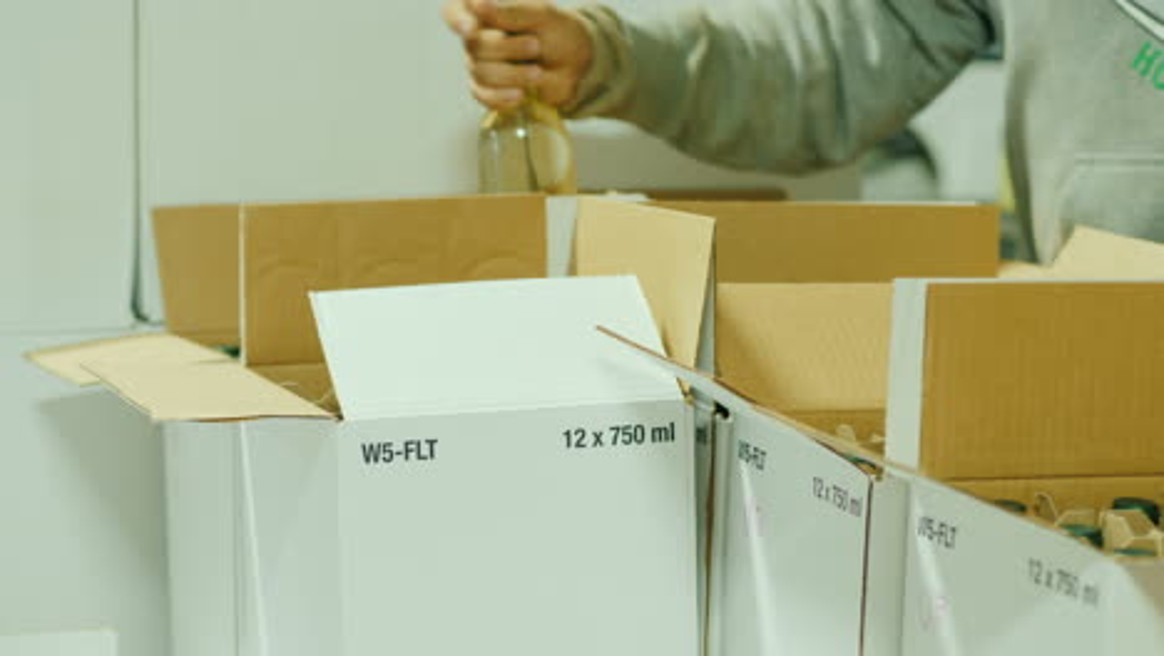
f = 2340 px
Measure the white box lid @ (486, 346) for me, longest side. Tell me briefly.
0.8 feet end to end.

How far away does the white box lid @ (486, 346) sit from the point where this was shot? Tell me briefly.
It's about 5.5 feet away.

